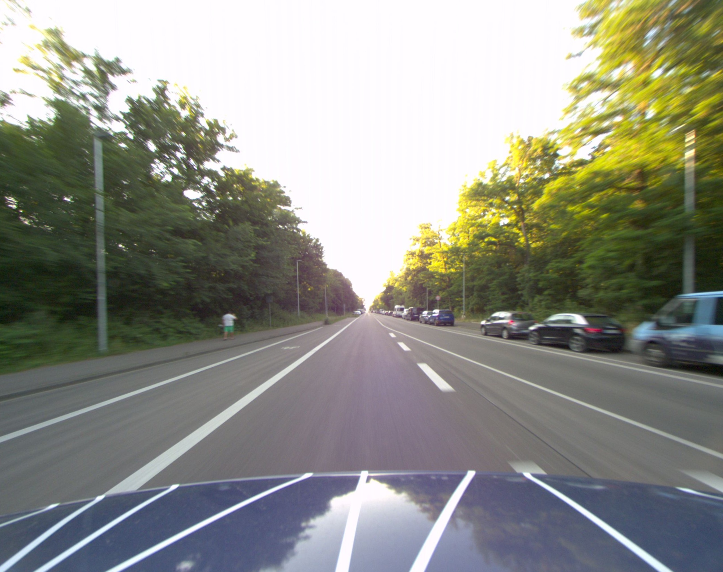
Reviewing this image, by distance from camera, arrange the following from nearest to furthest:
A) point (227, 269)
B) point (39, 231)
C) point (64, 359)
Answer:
point (64, 359)
point (39, 231)
point (227, 269)

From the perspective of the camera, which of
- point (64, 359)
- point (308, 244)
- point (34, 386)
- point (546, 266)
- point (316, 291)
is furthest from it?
point (316, 291)

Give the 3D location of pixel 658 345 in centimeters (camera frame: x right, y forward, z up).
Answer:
(783, 811, -159)

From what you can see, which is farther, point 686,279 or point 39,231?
point 686,279

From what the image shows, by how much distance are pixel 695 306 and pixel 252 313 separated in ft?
91.8

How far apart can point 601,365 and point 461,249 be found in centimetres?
3289

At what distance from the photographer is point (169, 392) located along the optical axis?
705cm

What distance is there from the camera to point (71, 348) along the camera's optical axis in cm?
1159

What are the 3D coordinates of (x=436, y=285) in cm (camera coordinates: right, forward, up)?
(1444, 6023, -6)

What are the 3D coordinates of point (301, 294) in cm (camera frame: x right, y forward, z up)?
(-950, 5095, -157)

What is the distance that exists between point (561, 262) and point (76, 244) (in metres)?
28.4

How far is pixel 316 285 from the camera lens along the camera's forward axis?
168 ft

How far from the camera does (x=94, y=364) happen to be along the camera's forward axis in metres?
10.8

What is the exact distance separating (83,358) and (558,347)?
19.1 metres

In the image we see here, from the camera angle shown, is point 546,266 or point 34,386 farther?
point 546,266

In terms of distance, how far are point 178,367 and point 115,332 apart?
547 centimetres

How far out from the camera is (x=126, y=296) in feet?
46.8

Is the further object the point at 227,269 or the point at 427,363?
the point at 227,269

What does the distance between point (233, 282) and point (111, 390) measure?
15712mm

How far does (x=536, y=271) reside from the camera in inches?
1033

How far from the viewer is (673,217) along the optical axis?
13295 millimetres

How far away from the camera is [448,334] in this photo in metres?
20.0

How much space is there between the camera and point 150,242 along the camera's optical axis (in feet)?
47.5
